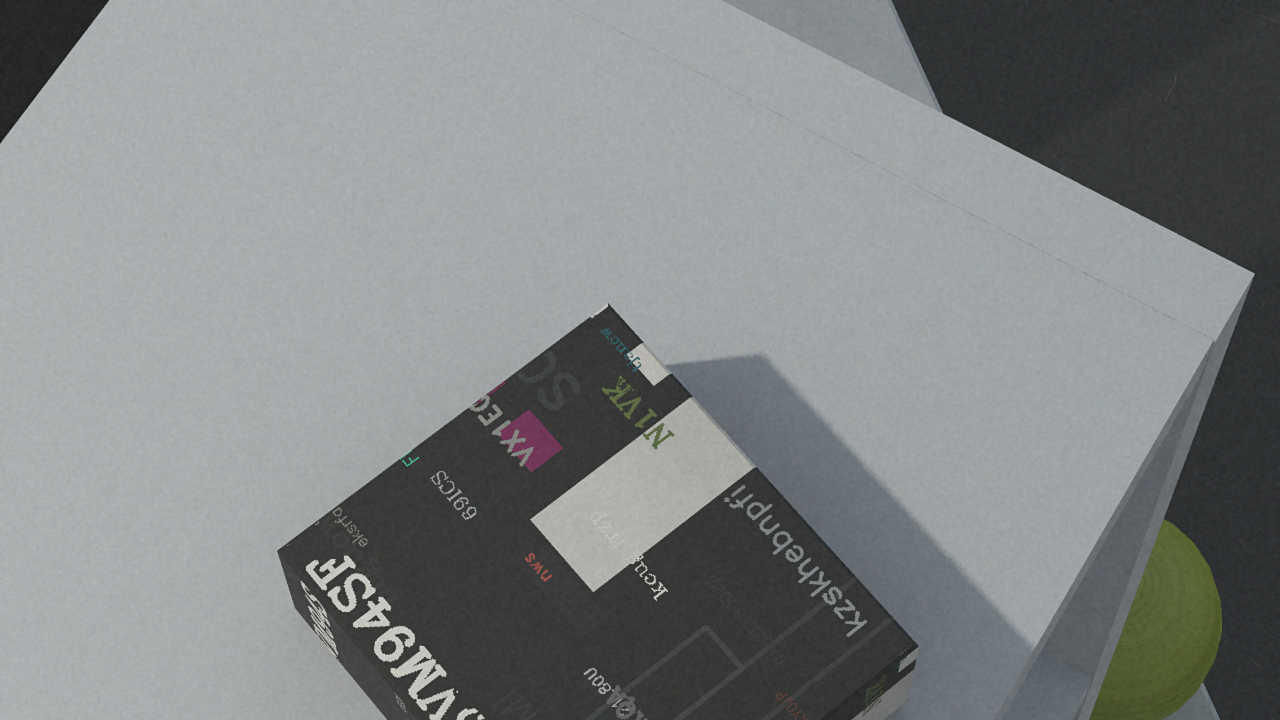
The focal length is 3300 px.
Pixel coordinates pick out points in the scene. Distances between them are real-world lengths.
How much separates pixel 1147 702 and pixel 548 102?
16.89 inches

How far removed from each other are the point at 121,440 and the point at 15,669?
0.165 ft

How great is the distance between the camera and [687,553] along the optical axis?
23.76 inches

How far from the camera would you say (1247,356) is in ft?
5.887

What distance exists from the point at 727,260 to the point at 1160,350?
0.289 feet

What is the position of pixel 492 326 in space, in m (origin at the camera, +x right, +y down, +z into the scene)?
(-0.029, -0.007, 0.659)

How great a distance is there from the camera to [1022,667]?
0.629 m

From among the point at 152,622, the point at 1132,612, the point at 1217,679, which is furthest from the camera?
the point at 1217,679

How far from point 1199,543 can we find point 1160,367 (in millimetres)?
1118

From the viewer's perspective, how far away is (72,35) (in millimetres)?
1308

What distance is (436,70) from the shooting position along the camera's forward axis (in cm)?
68.3

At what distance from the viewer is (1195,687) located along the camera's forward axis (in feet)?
3.431

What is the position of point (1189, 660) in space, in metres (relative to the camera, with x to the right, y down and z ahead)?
(0.172, 0.094, 1.034)

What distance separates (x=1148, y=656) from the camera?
3.369 ft

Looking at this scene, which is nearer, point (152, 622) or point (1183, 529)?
point (152, 622)

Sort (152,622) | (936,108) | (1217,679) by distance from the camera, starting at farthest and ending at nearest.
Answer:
(1217,679) → (936,108) → (152,622)

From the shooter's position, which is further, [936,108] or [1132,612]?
[936,108]

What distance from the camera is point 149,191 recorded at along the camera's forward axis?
67.2 centimetres

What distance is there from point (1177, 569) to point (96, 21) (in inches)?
18.44

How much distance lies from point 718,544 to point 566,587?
2.9 centimetres

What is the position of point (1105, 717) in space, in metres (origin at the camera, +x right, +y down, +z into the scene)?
(0.147, 0.113, 1.039)

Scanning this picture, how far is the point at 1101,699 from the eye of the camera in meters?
1.033

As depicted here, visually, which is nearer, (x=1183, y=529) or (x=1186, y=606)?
(x=1186, y=606)
